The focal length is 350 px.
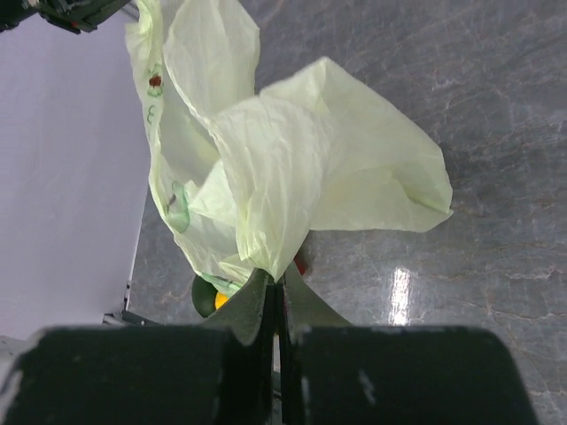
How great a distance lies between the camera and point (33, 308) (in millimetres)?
700

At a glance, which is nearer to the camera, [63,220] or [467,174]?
[467,174]

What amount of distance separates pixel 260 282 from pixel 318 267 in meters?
0.386

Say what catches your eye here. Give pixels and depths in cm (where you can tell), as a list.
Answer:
- avocado [202,297]: 52.7 cm
- lemon [220,300]

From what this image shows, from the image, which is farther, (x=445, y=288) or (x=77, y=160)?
(x=77, y=160)

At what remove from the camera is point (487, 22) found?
40.7 cm

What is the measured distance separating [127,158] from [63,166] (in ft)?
0.471

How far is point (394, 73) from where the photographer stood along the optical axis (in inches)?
18.45

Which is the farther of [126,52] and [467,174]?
[126,52]

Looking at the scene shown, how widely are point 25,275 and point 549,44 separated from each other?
913 millimetres

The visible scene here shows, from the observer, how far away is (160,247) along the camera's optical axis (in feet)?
2.372

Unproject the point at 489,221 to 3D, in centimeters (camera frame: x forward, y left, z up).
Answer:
(36.9, -22.3, -0.9)

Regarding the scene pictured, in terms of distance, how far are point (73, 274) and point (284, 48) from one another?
0.647 metres

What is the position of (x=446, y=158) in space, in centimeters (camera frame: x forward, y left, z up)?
(40.9, -19.6, 6.6)

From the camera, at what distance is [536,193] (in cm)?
34.8

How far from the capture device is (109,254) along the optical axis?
0.818 meters

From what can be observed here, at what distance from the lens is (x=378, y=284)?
43.0cm

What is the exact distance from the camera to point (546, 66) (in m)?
0.363
